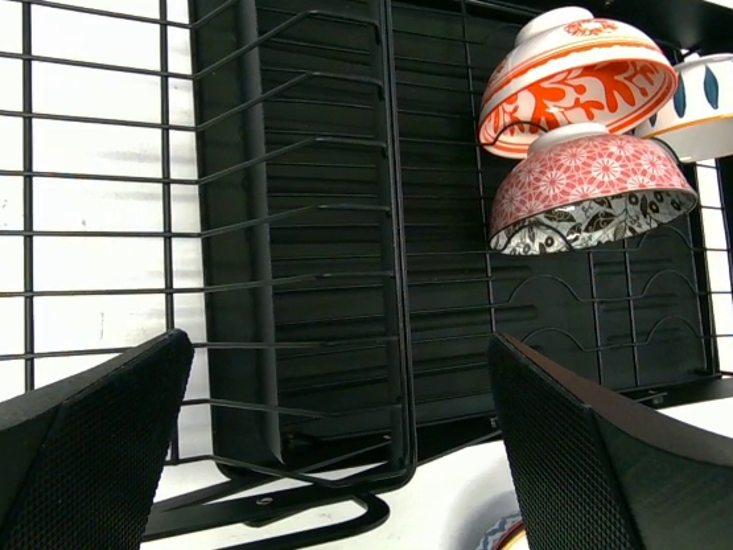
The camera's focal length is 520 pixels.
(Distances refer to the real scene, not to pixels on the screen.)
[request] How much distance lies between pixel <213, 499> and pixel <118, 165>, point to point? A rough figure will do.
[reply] That's roughly 204 mm.
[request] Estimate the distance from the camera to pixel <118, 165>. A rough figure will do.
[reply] About 303 mm.
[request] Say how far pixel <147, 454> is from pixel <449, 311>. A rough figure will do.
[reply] Somewhere around 260 mm.
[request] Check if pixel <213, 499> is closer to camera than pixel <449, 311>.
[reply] yes
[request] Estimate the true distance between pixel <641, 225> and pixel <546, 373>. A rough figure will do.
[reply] Close to 278 mm.
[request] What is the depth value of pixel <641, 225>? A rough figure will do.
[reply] Close to 342 mm.
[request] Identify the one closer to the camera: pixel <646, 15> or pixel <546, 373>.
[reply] Pixel <546, 373> is closer to the camera.
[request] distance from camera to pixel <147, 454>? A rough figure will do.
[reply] Estimated at 117 mm.
